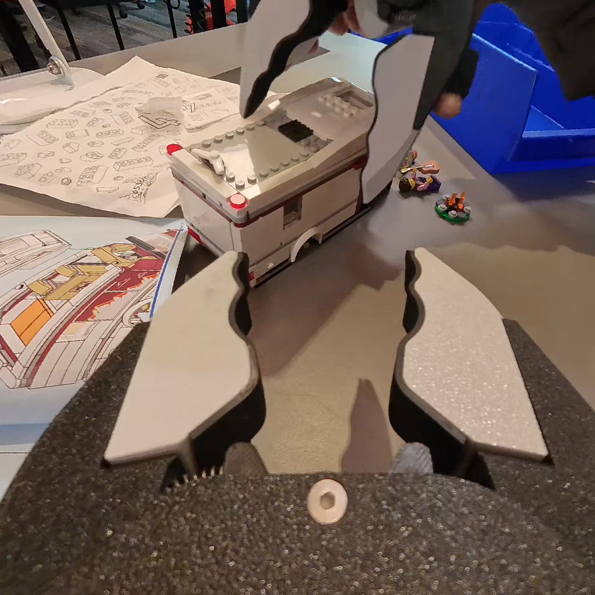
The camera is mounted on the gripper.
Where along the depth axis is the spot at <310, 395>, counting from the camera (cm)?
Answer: ~18.7 cm.
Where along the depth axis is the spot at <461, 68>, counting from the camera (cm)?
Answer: ~15.6 cm.
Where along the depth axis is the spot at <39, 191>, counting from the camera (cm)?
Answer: ~26.4 cm.
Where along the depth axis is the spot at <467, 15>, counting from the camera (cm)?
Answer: ~13.1 cm.
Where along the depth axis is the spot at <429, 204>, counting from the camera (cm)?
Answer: ~29.6 cm.
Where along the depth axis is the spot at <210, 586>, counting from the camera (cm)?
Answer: ~4.5 cm.
